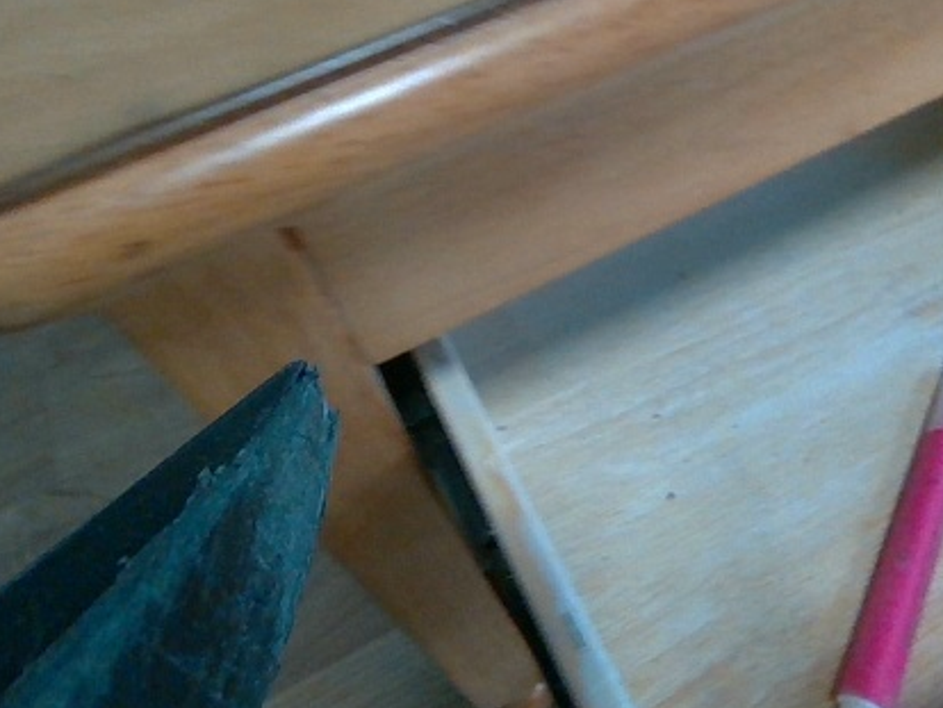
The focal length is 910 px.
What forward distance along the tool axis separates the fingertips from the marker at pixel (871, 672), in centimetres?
8.4

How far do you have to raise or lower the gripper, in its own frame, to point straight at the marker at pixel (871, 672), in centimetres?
18.0 down

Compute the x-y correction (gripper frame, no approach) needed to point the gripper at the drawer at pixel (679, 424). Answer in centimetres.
1.9 right, then 16.5 down

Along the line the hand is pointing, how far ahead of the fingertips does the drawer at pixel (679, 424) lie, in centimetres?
17.3

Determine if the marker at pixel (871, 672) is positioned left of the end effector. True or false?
false

